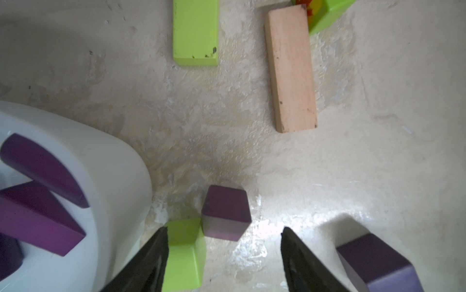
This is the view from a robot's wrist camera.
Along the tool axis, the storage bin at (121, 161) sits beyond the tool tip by 18 mm.
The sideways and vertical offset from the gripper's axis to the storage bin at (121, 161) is 61 mm to the left and 35 mm up.
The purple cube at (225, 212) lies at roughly 99 mm from the camera.
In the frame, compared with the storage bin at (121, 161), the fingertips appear lower.
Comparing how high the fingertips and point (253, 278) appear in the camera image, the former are higher.
